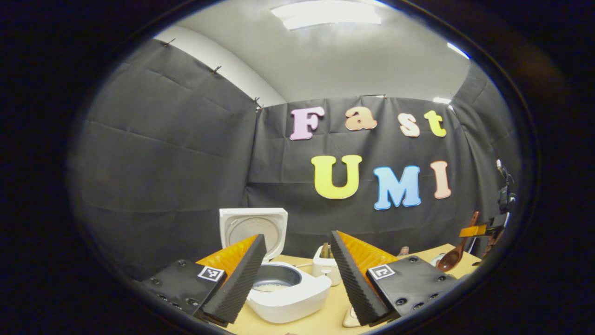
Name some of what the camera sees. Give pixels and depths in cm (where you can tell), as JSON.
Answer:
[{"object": "small white toaster", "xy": [325, 267], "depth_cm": 47.0}, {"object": "wooden desk", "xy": [320, 316]}, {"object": "wooden spoon", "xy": [453, 257]}, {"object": "rice cooker", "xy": [288, 291]}]

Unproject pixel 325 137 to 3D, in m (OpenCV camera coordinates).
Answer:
(0.214, -0.265, 1.096)

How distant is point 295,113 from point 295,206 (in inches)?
35.71

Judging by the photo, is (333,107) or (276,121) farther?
(276,121)

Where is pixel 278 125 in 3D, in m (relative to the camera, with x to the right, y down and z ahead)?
(-0.176, -0.445, 1.290)

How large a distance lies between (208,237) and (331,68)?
301.6cm

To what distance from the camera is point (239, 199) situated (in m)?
1.07

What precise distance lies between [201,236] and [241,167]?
0.67 metres

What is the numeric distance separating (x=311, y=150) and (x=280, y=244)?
2.571ft

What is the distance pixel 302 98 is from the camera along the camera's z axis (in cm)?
301.0

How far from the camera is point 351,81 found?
2210 millimetres

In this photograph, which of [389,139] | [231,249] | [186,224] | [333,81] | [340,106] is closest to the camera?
[231,249]

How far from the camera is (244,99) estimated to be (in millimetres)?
1224

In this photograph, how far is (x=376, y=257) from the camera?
0.267 feet

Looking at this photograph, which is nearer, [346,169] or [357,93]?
[346,169]

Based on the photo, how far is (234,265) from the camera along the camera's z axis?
7.8cm

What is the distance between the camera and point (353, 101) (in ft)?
3.67

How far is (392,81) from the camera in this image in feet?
6.02
